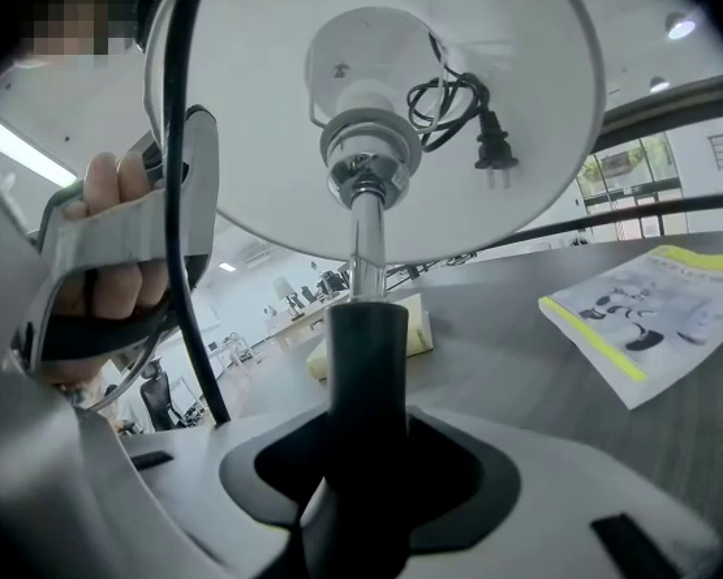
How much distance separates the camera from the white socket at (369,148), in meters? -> 0.099
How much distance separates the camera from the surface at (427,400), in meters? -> 0.181
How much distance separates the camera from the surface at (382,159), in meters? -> 0.097
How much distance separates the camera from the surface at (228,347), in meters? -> 3.982
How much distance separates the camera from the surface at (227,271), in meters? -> 4.796
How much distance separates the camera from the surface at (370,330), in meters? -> 0.074
